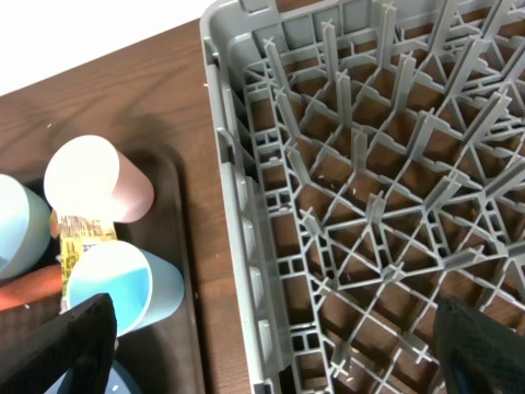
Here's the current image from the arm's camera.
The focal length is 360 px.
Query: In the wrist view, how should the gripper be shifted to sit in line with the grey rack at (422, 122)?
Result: Approximately 10.9 centimeters right and 0.9 centimeters up.
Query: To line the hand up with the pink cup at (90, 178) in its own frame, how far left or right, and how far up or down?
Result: Aligning the claw with the pink cup at (90, 178) in gripper coordinates takes 19.3 centimeters left and 6.2 centimeters down.
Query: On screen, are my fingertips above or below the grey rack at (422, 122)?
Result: The fingertips appear below the grey rack at (422, 122) in the image.
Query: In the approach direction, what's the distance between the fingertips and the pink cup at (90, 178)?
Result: The pink cup at (90, 178): 25.8 centimeters.
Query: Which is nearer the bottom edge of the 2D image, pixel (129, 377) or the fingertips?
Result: Pixel (129, 377) is closer to the bottom edge than the fingertips.
